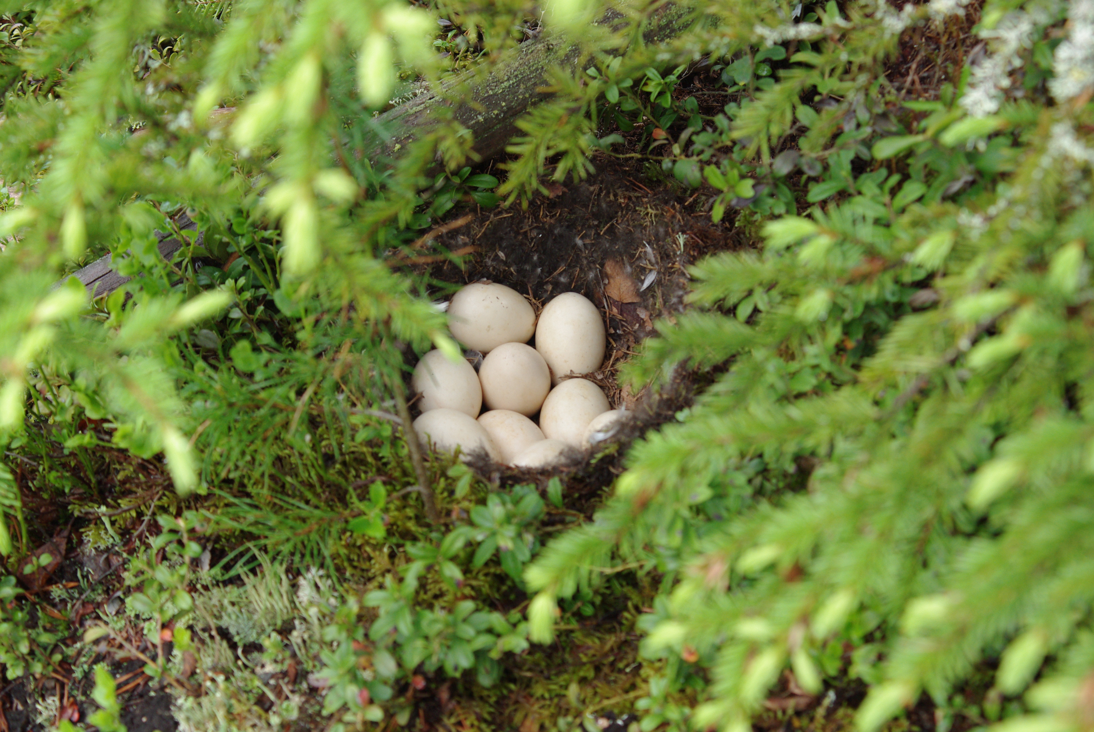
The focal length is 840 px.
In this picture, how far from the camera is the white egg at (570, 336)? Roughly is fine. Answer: Roughly 26 inches.
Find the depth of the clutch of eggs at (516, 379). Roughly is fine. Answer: Somewhere near 25 inches.
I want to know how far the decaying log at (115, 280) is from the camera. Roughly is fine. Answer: Approximately 24 inches.
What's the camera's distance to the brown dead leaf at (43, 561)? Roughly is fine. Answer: It's about 21 inches away.
